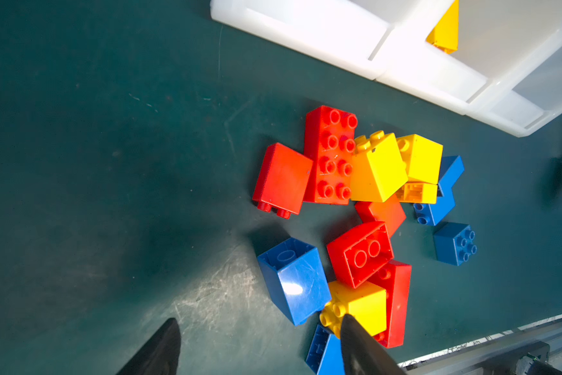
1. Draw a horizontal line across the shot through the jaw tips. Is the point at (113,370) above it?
No.
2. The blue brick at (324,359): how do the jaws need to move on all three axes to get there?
Approximately 53 millimeters to the right, 95 millimeters down and 36 millimeters forward.
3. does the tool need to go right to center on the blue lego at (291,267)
yes
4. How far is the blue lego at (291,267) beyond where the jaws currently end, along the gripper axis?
Roughly 39 millimeters ahead of the tips.
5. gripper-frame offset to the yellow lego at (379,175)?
91 millimeters to the right, 29 millimeters up and 86 millimeters forward to reach the yellow lego at (379,175).
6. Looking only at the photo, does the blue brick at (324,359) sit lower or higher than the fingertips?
In the photo, the blue brick at (324,359) appears lower than the fingertips.
